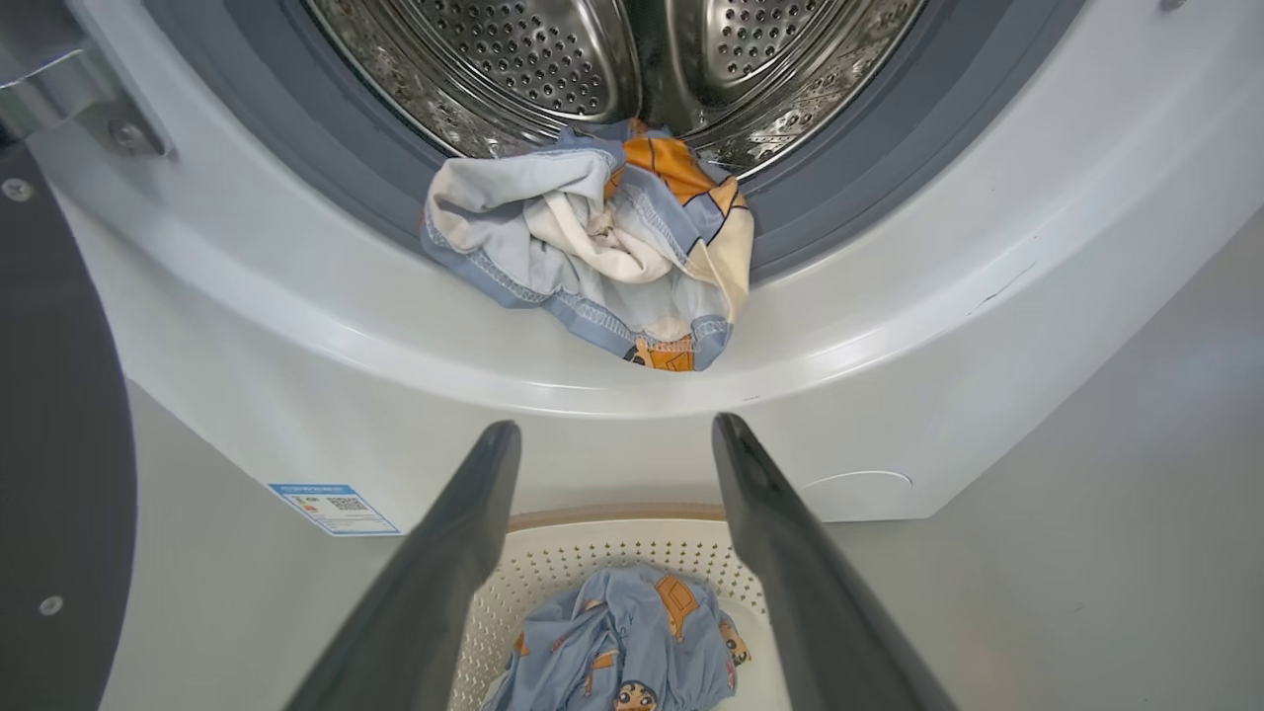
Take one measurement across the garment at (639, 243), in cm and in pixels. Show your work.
Actual size ≈ 13.7 cm
Endpoints: (449, 160), (748, 292)
Apparent size = sqrt((748 - 449)^2 + (292 - 160)^2) = 327 px
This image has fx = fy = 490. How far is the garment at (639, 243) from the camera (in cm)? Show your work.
Depth = focal length * actual size / apparent size = 490 * 13.7 / 327 = 20.5 cm
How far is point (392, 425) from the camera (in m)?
0.301
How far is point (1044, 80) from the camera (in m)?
0.173
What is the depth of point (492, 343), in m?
0.273
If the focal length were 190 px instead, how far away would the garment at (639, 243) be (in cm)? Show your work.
Depth = focal length * actual size / apparent size = 190 * 13.7 / 327 = 8.0 cm
